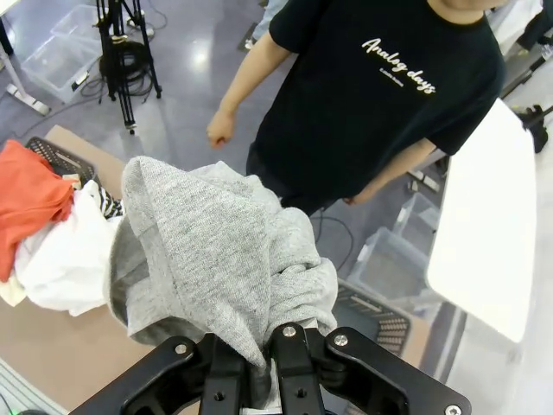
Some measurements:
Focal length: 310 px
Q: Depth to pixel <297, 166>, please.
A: 31.9 inches
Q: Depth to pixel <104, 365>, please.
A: 22.1 inches
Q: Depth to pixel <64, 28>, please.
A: 64.0 inches
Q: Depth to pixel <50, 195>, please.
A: 18.4 inches
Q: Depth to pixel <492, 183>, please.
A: 41.7 inches
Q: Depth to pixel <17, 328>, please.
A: 20.5 inches
